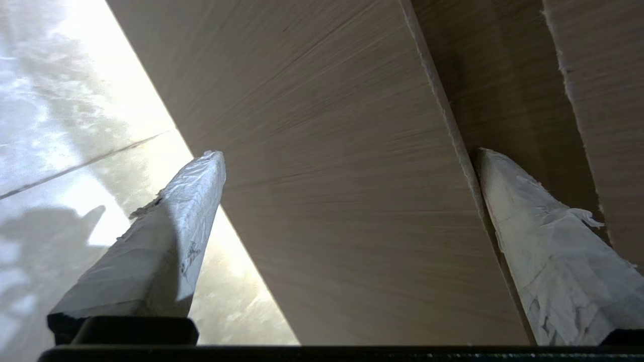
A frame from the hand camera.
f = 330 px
Does the camera see pixel (109, 89) from a shorter distance than pixel (270, 313)? -> yes
Does the camera see pixel (33, 330) from a shorter distance than pixel (254, 49)? -> no
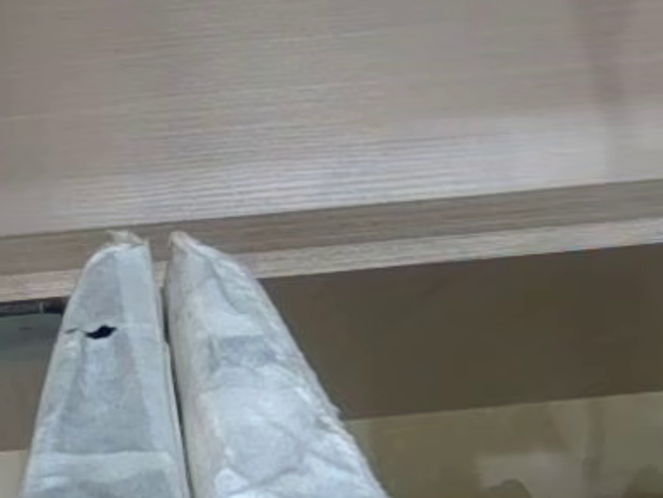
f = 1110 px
Does the camera see pixel (101, 45) from a shorter distance than pixel (493, 434)? -> yes
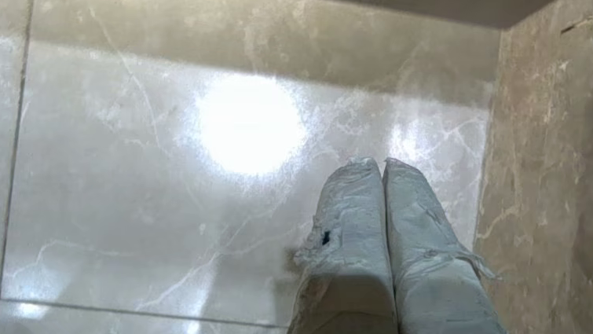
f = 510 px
Does the camera see pixel (423, 142) from a shorter distance than pixel (587, 188)? -> no
